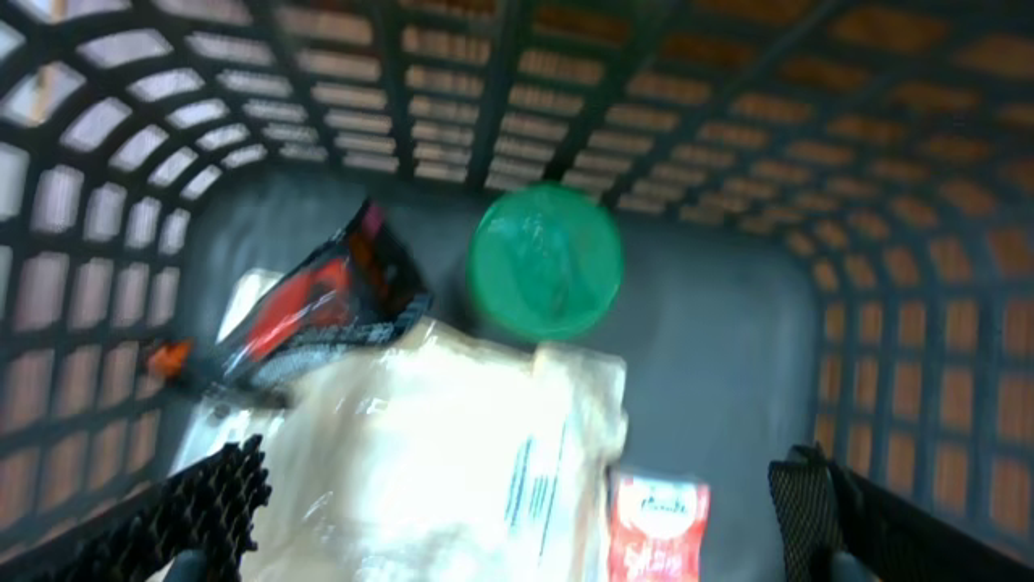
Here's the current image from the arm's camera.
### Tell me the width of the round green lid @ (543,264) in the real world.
about 6.5 centimeters

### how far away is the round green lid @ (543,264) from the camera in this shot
about 22.1 centimeters

